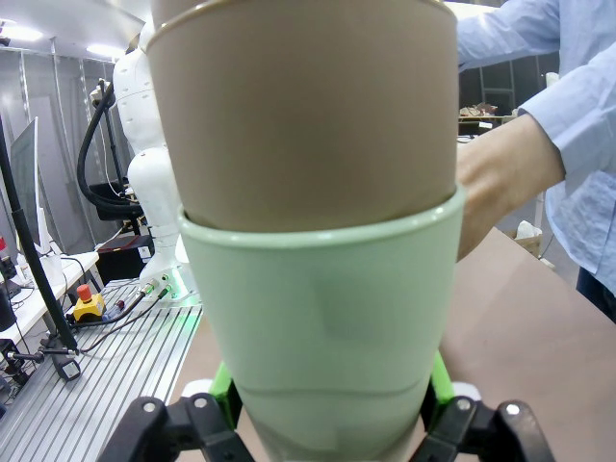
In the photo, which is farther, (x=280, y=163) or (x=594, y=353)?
(x=594, y=353)

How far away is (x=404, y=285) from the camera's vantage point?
6.8 centimetres

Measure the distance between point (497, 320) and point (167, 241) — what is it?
2.461 ft

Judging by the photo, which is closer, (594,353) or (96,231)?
(594,353)

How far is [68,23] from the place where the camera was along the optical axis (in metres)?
2.548

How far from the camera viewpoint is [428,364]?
8.8 cm

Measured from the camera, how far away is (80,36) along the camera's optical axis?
296.3 cm

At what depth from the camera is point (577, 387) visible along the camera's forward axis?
0.272 meters

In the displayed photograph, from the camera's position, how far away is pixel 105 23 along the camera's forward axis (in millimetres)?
2908

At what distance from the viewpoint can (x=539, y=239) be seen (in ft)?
6.647

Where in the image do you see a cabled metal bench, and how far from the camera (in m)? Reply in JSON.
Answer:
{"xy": [88, 366], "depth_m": 0.636}

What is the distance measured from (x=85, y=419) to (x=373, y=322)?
68.3cm

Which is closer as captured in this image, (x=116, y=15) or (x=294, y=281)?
(x=294, y=281)

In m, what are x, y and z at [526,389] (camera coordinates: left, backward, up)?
(-0.235, -0.296, -0.158)

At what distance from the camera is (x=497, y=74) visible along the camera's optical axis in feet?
18.384

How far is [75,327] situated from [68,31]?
3.918 meters

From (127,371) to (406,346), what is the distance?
722mm

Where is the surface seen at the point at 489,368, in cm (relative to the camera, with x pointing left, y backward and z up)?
(-20.8, -34.0, -14.4)
